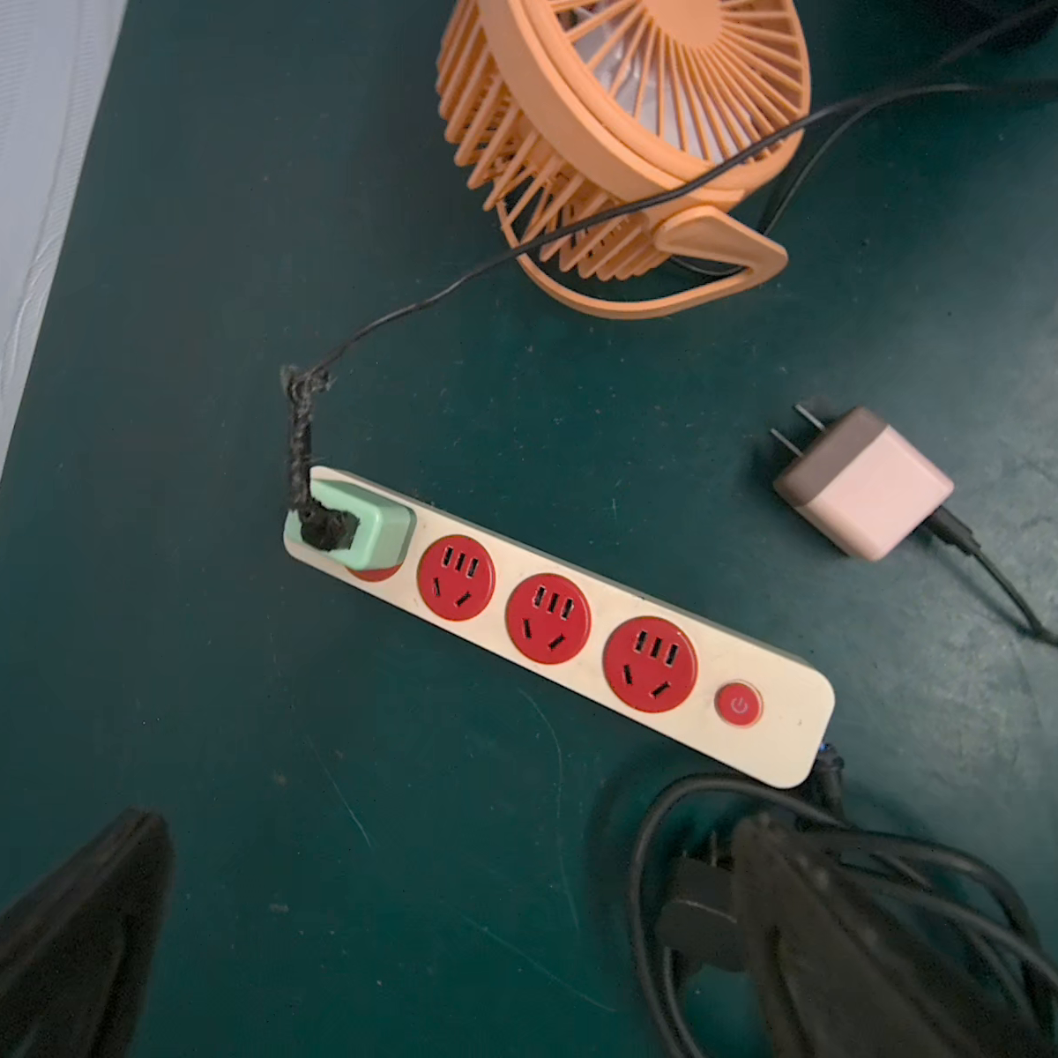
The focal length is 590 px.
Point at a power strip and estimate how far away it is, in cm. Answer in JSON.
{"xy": [687, 677], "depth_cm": 23.7}
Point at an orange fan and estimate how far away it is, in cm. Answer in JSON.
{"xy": [599, 100], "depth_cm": 17.5}
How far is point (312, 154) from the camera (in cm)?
33.2
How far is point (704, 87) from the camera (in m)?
0.20
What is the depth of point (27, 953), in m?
0.07
